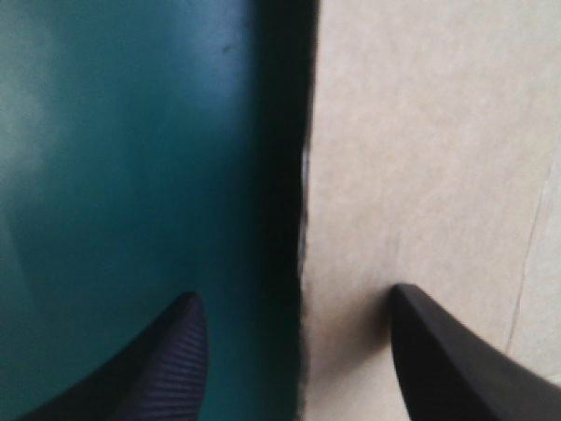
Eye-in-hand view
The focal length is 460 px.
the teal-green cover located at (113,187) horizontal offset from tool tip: left 5.0 centimetres
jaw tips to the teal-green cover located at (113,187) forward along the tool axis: 1.6 centimetres
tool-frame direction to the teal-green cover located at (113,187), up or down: up
